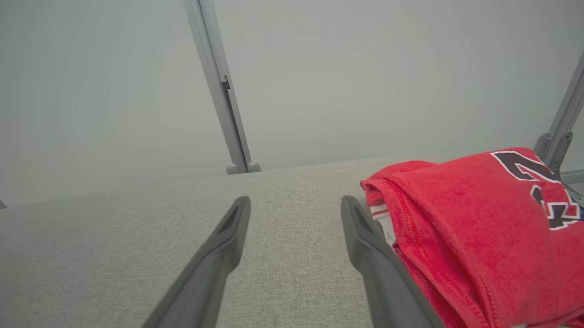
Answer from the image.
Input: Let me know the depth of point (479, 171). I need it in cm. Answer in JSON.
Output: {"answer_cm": 21.5}
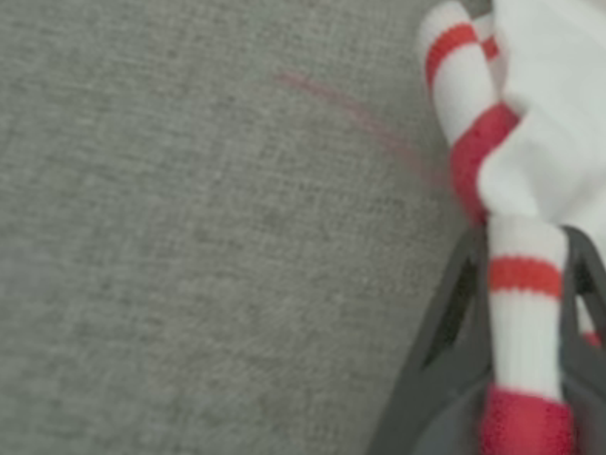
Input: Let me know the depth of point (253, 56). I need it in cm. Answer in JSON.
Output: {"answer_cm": 14.2}
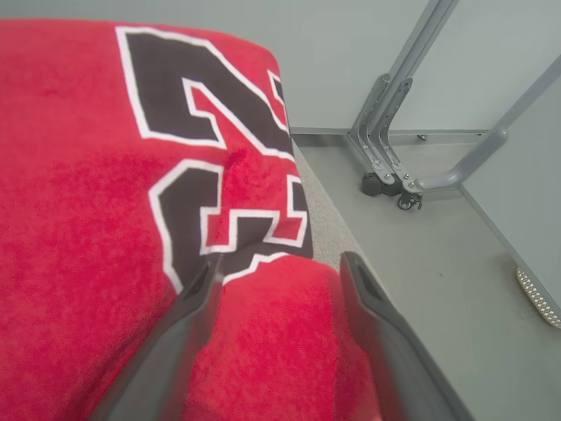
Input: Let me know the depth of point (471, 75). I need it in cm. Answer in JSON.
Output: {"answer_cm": 79.8}
